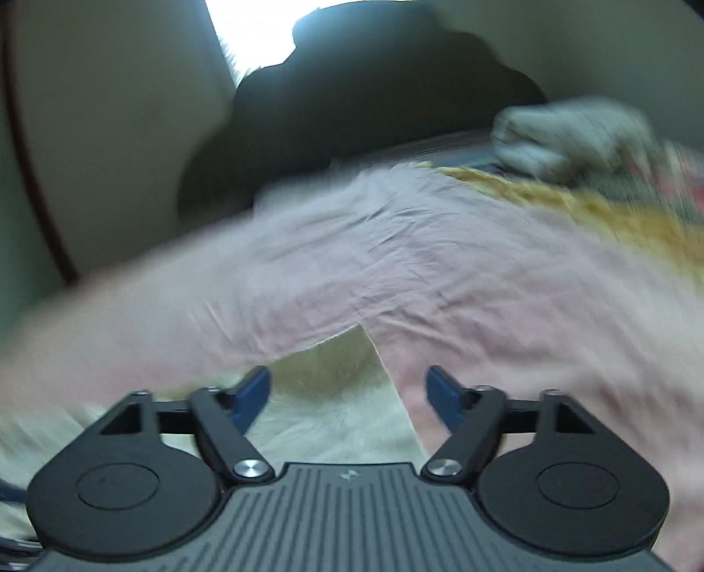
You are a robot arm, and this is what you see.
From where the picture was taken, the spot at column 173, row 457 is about 5.6 centimeters away.
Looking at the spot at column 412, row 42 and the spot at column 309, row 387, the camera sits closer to the spot at column 309, row 387.
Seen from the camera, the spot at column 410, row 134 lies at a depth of 138.2 centimeters.
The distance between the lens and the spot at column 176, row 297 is 51.5 centimeters.
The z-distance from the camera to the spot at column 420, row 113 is 134.3 centimeters.
